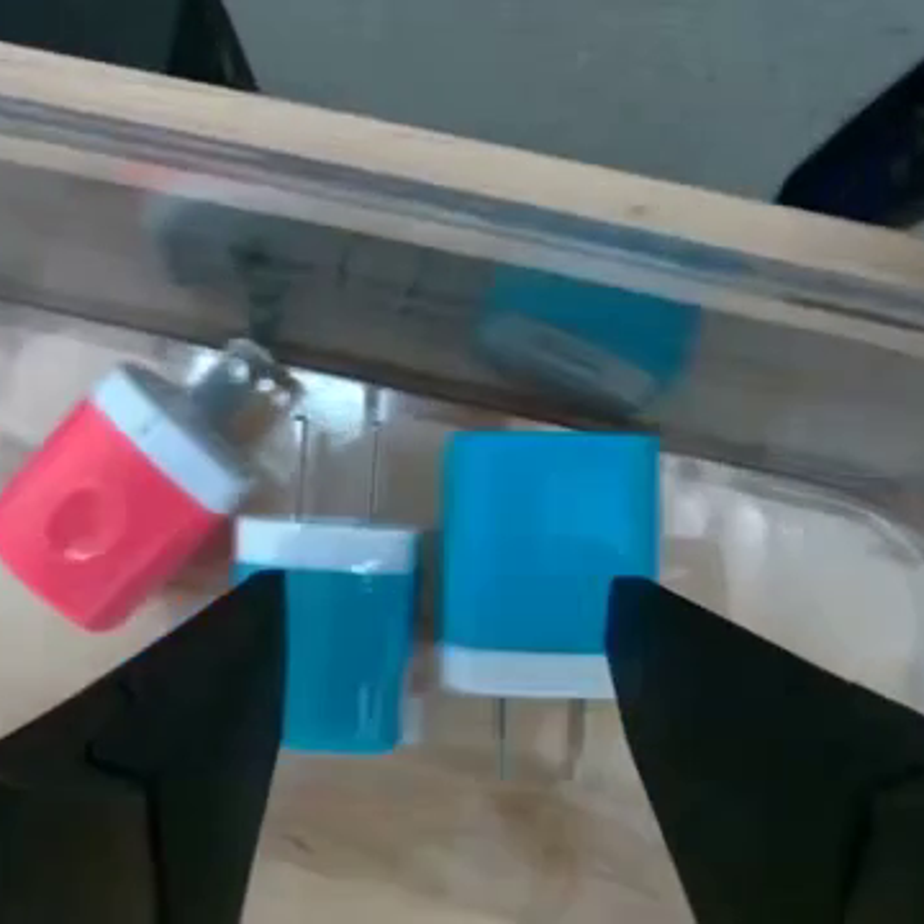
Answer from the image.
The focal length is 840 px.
- Is it false or true that the blue-and-white charger block located at <347, 563> lies on the side of the blue block located at <553, 491> opposite the right?
- true
- Imagine showing someone this image flipped left-to-right; which object would they see farther right, the blue block located at <553, 491> or the blue-and-white charger block located at <347, 563>?
- the blue-and-white charger block
